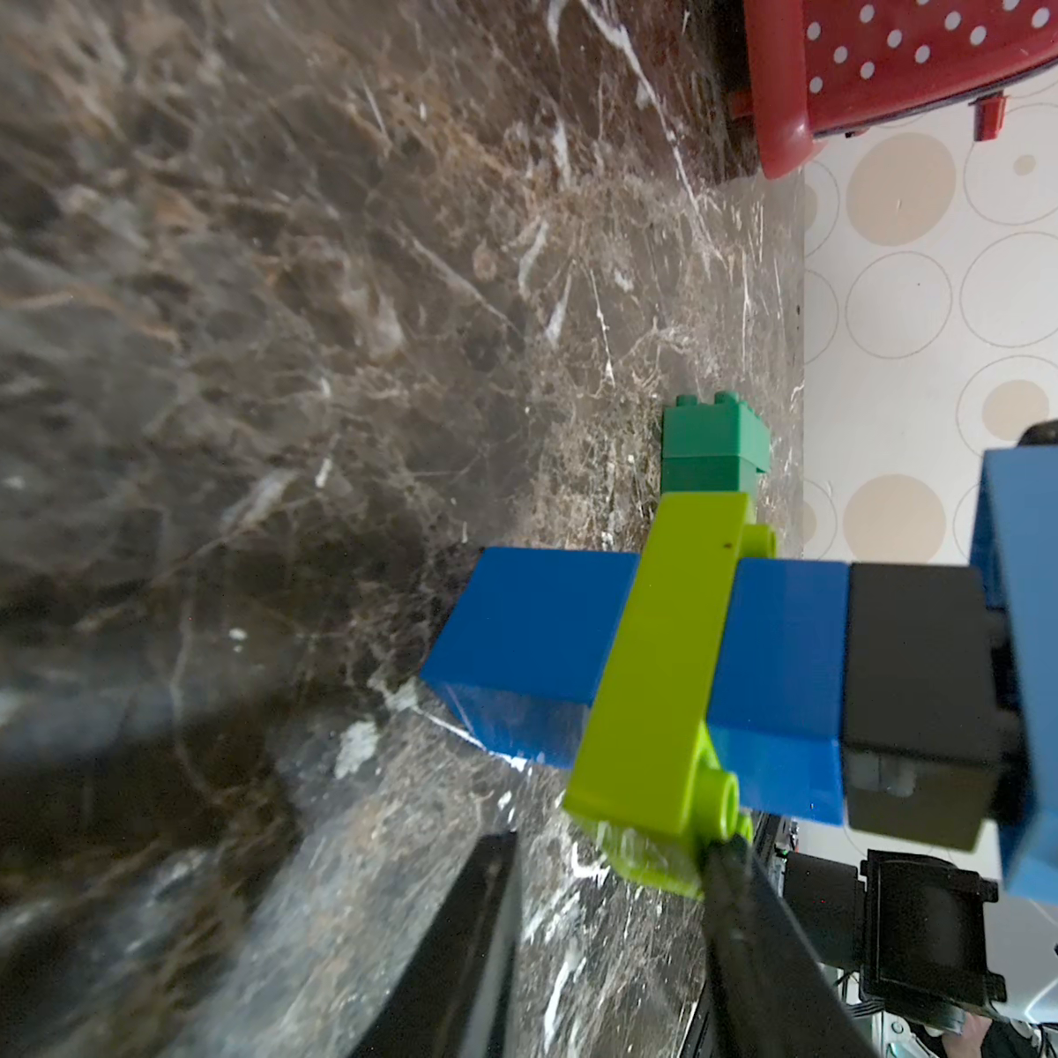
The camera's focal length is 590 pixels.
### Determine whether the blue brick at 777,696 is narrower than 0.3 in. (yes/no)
No

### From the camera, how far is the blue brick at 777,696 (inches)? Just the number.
3.5

